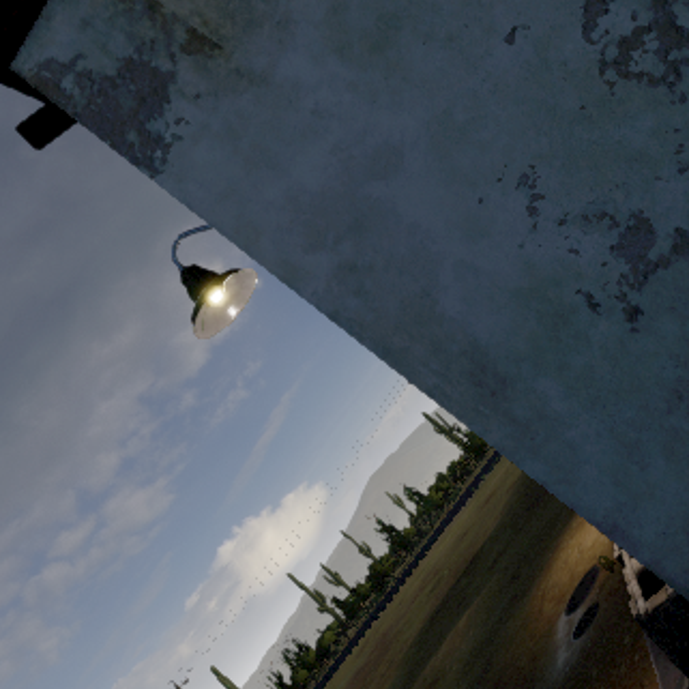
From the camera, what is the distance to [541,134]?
200cm

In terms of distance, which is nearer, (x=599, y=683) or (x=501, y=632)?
(x=599, y=683)

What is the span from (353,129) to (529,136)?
548 millimetres

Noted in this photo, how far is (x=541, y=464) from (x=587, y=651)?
5051 mm

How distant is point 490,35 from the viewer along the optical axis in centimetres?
204

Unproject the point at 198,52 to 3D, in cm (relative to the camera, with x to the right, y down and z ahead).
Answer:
(-48, -98, 232)

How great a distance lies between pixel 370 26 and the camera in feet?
7.04

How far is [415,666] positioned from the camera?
15854 millimetres

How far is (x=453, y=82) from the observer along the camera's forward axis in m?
2.07

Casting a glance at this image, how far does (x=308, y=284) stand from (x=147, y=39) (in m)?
1.03

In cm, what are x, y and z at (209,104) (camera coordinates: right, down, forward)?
(-45, -81, 232)

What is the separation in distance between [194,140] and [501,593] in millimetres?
11818

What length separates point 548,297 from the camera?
6.59 ft

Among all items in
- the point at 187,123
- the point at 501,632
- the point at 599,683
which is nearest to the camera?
the point at 187,123

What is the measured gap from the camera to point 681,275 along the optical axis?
6.23ft

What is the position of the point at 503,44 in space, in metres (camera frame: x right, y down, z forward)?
(0.48, -0.90, 2.03)

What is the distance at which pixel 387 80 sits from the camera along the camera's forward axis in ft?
7.00

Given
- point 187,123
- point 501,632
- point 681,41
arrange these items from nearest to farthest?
point 681,41 → point 187,123 → point 501,632

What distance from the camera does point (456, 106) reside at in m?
2.07

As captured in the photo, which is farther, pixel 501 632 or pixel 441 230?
pixel 501 632

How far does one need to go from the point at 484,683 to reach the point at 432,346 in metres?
8.60

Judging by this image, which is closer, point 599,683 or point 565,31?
point 565,31

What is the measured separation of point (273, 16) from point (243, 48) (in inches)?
5.6
